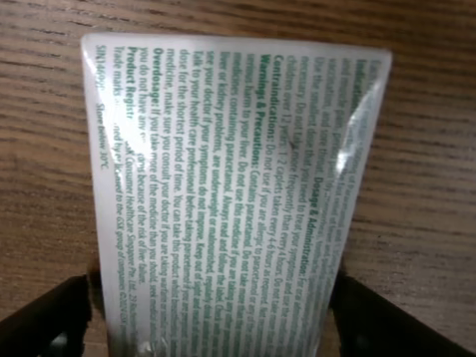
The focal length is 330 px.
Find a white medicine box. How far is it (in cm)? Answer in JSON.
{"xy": [224, 178], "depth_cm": 5.9}
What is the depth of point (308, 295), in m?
0.07
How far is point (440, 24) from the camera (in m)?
0.07
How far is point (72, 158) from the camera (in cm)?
8.9
